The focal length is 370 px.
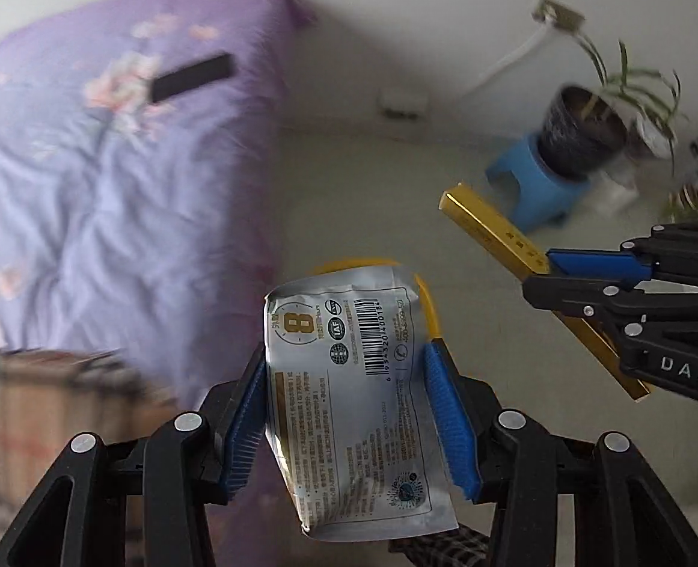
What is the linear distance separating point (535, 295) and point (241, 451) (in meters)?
0.14

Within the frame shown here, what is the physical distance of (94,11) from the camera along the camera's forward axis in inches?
22.29

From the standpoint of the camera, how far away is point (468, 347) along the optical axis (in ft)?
3.06

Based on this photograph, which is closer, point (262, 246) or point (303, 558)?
point (262, 246)

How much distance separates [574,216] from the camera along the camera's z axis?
1.17 meters

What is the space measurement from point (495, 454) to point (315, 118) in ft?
3.84

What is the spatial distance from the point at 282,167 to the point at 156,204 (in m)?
0.68

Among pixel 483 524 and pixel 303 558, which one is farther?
pixel 483 524

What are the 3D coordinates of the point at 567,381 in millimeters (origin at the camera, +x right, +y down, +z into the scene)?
(642, 300, 927)

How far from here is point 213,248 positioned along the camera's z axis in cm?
43.0

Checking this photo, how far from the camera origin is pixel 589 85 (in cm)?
89.7

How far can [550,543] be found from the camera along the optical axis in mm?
41

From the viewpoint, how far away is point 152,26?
562mm

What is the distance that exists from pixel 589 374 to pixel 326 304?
3.767ft

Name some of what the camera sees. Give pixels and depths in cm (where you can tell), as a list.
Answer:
- yellow bin (431, 307)
- dark phone (194, 77): 52.5 cm
- silvery foil packet (353, 403): 11.2 cm
- bed (53, 175): 45.4 cm

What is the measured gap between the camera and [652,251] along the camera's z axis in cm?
13.6

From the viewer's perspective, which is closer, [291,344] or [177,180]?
[291,344]

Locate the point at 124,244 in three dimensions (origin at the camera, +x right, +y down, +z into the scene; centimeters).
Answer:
(-29.5, -4.6, 41.8)
